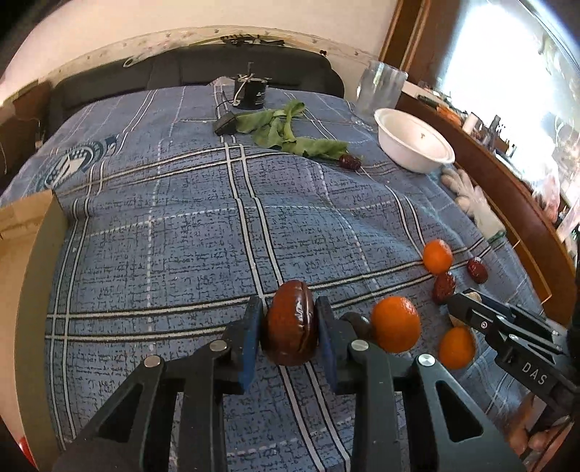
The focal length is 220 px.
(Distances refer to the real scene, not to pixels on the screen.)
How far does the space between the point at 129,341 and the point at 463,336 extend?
212 mm

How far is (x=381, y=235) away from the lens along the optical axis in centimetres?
18.4

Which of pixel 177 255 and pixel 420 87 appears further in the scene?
pixel 420 87

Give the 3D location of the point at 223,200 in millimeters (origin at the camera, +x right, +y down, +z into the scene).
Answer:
(-52, -35, 171)

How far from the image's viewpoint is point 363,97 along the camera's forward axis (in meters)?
0.355

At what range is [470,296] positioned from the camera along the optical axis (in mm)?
134

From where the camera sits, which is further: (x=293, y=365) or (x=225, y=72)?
(x=225, y=72)

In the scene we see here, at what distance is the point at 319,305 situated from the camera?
110 millimetres

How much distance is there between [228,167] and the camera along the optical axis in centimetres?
19.7

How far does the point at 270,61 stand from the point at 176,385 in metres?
1.275

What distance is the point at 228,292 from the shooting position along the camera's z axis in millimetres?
129

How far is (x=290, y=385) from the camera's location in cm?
10.2

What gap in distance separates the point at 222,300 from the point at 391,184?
0.758ft

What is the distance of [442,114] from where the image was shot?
0.581 m

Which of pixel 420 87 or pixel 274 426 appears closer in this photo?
pixel 274 426

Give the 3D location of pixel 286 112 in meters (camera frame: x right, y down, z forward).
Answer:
(-0.004, -0.211, 0.313)

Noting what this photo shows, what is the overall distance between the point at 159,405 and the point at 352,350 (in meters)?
0.071

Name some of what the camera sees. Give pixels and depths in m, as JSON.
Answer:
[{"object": "glossy brown date", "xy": [290, 323], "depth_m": 0.097}]
